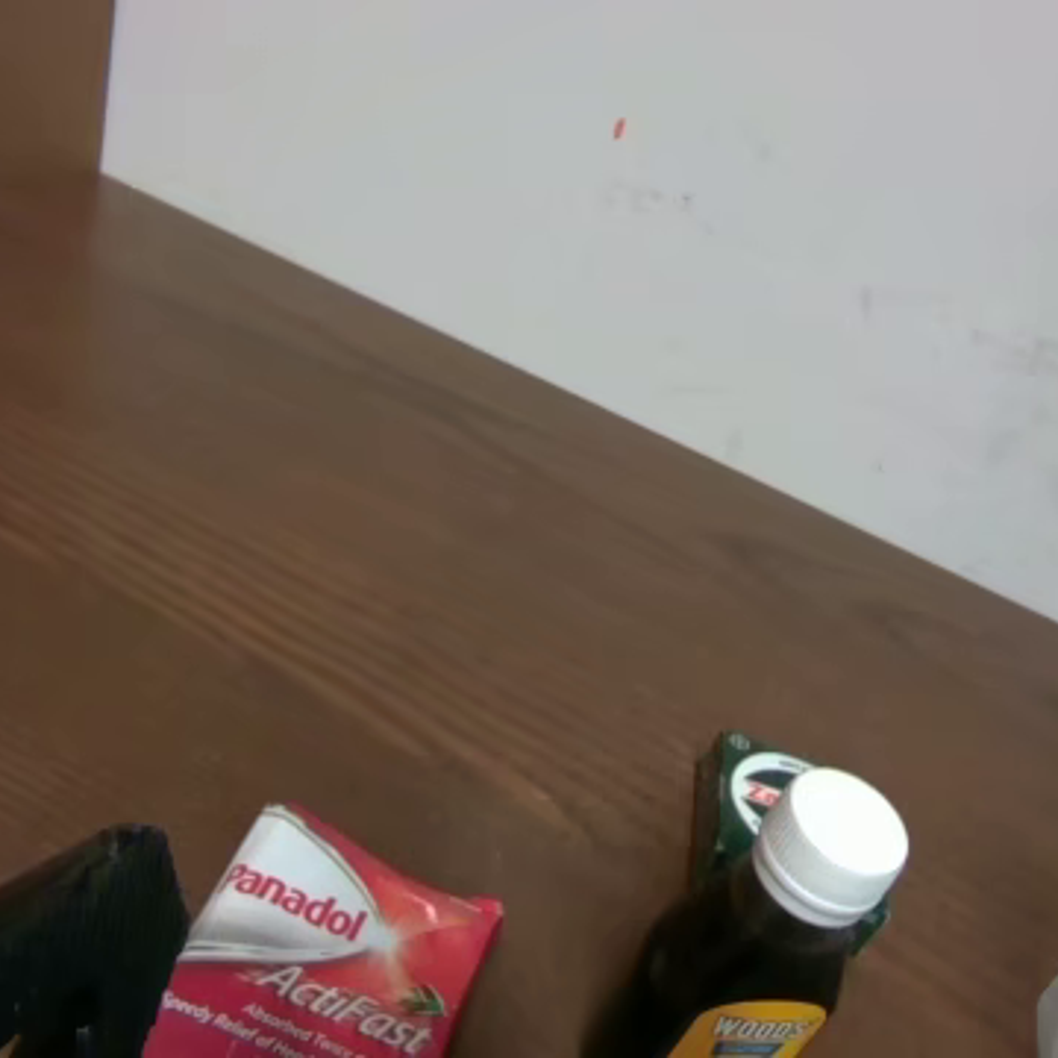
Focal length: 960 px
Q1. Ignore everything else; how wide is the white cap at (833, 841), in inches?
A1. about 1.1in

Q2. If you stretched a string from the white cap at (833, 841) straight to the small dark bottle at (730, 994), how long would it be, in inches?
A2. about 1.8in

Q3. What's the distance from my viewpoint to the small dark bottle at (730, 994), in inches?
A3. about 8.5in

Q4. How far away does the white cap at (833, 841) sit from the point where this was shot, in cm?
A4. about 20.4cm

